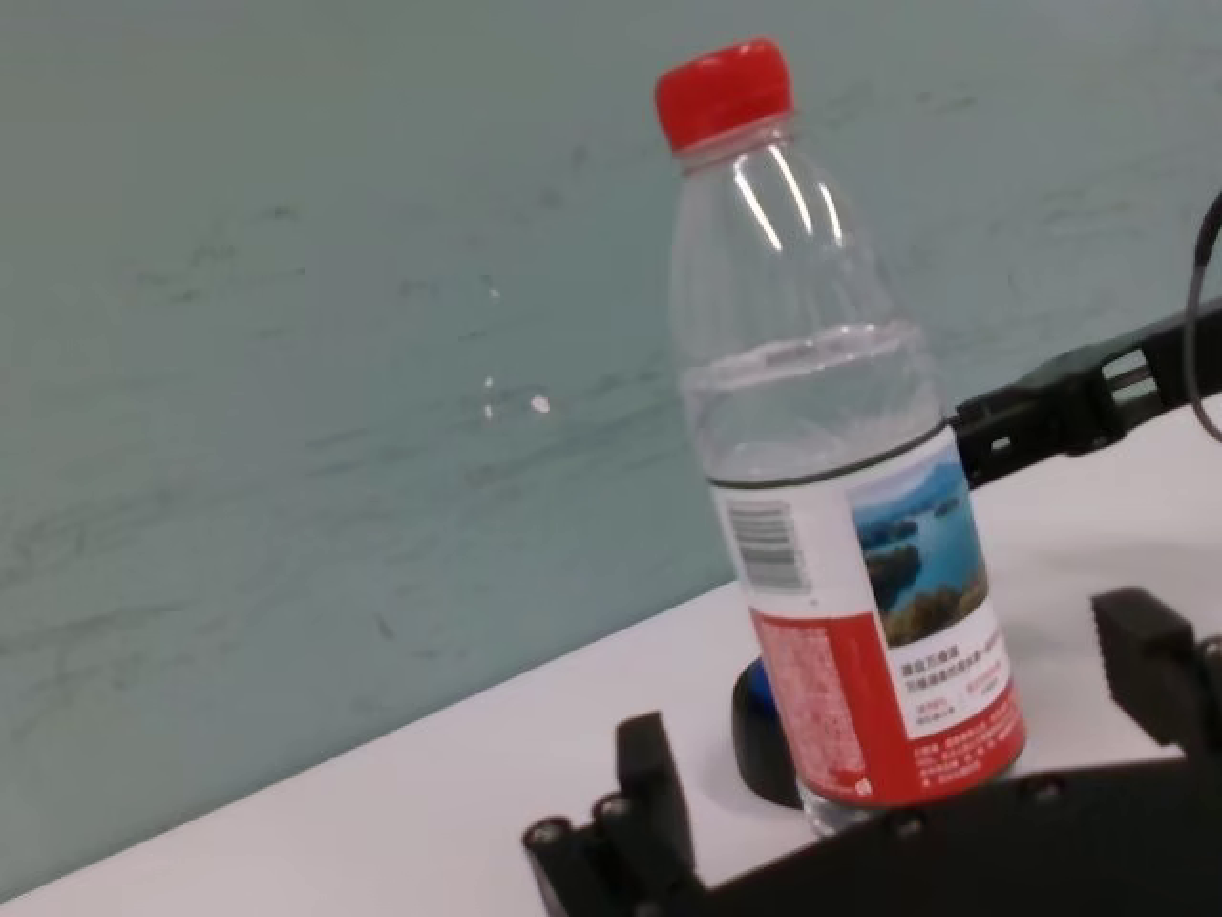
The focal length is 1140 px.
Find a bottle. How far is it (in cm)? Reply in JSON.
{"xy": [808, 377], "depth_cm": 27.4}
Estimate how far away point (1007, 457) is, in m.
0.366
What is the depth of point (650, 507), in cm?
59.4
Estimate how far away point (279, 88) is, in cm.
50.1
